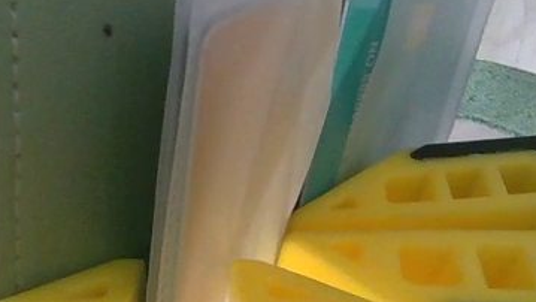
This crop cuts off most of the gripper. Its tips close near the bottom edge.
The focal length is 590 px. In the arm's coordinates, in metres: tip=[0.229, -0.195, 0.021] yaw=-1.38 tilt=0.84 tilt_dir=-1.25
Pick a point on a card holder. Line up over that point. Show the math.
Card holder: at (81, 81)
Where the gripper would land: (189, 290)
Error right in the image ≈ -0.012 m
Error up in the image ≈ 0.037 m
Image right, in the arm's axes = (cos(yaw), sin(yaw)) = (cos(-1.38), sin(-1.38)) = (0.190, -0.982)
Image up, in the arm's axes = (-sin(yaw), cos(yaw)) = (0.982, 0.190)
Move = error right · image right + error up · image up = -0.012 · (0.190, -0.982) + 0.037 · (0.982, 0.190) = (0.034, 0.019) m
Goal = tip + move = (0.229, -0.195) + (0.034, 0.019) = (0.263, -0.176) m
Length of the move = √(0.034² + 0.019²) = 0.039 m
Already lined up (within 0.02 m)? 0.039 ≥ 0.02, so no
